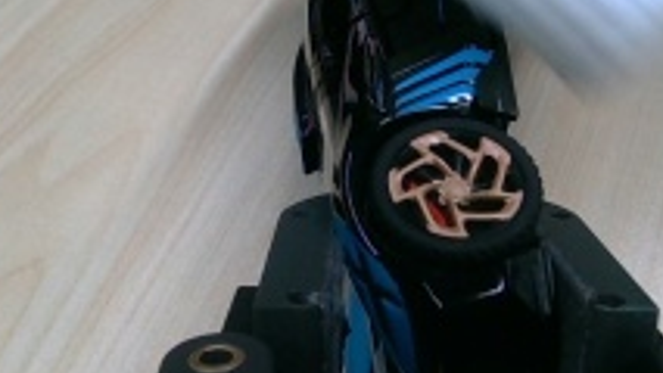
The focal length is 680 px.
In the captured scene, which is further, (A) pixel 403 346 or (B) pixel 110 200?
(B) pixel 110 200

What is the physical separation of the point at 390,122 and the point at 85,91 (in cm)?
12.9

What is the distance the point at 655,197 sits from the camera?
0.505 feet

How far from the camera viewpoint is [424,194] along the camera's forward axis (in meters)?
0.08

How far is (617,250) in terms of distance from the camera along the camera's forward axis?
14.7 centimetres

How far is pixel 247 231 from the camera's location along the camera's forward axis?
0.523 feet

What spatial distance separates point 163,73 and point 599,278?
0.479 ft

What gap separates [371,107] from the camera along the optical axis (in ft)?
0.30

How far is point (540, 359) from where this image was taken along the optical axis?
0.258 ft

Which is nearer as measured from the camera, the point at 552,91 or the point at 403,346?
the point at 403,346

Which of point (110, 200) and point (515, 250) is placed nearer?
point (515, 250)

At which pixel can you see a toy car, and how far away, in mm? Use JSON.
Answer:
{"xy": [406, 97], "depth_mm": 89}

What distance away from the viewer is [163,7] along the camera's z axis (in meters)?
0.21

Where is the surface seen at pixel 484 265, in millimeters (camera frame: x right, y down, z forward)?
(18, 9, 77)

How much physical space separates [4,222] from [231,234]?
2.26 inches

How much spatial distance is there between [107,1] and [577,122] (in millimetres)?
144

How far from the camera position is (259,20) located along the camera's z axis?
0.20 meters

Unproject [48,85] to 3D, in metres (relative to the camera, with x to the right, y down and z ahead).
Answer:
(-0.079, -0.028, 0.194)
